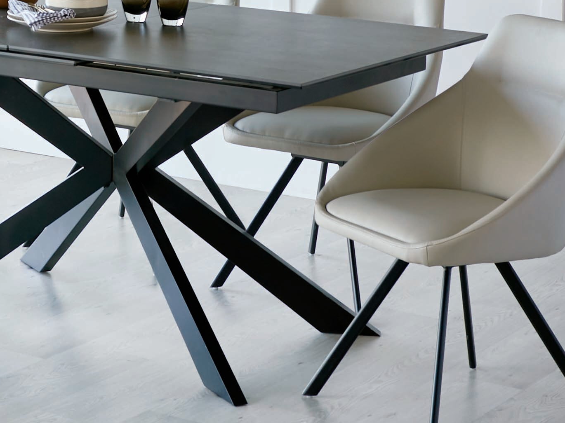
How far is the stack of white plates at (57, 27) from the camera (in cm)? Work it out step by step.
Opposite edges: (7, 19), (116, 17)
Real size ≈ 27.7 cm
Size in pixels = √((116 - 7)² + (19 - 17)²) = 109 px
Focal length ≈ 1160 px
Distance = focal length · real size / size in pixels = 1160 · 27.7 / 109 = 294.8 cm
